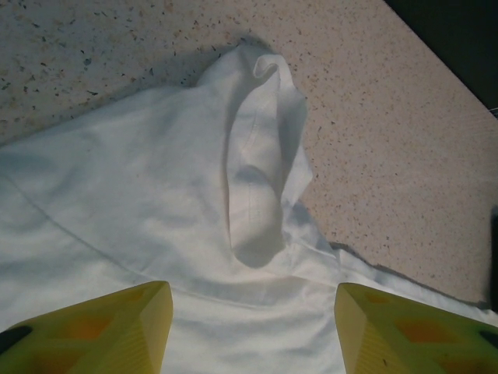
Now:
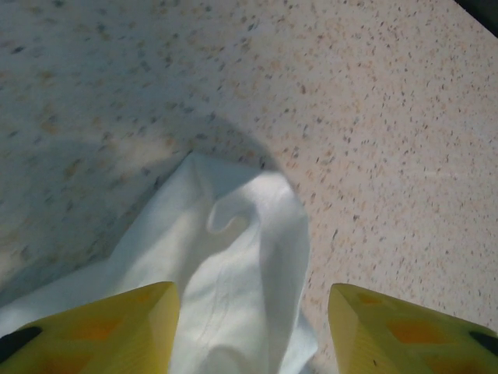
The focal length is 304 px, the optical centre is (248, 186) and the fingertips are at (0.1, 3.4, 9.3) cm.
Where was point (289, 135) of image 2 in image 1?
[291, 55]
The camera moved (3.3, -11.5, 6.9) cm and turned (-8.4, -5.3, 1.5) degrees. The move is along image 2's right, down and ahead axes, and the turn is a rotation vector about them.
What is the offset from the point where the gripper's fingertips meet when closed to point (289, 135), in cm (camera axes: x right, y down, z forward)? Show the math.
Match in image 1: (291, 55)
Lens distortion: small
Without the rotation = (291, 55) rotated by (8.4, 5.3, -1.5) degrees = (320, -7)
Disparity in y = -7 - 135 = -142 px
Pixels from centre = -7 - 186 = -193 px
Depth = (focal length * move down - pixels from centre * move ahead) / disparity = (304 * (-11.5) - (-193) * 6.9) / (-142) = (-3496 - (-1331.7)) / (-142) = -2164.3 / (-142) = 15.2 cm
Right of the camera = (x - centre x) * depth / focal length = (289 - 248) * 15.2 / 304 = 2.0 cm
Down from the camera = (y - centre y) * depth / focal length = (135 - 186) * 15.2 / 304 = -2.5 cm
From the fingertips = (right, down, depth) - fingertips = (2.0, -2.5, 15.2) - (0.1, 3.4, 9.3) = (1.9, -5.9, 5.9) cm
If I closed now, would that point be between the fingertips? no
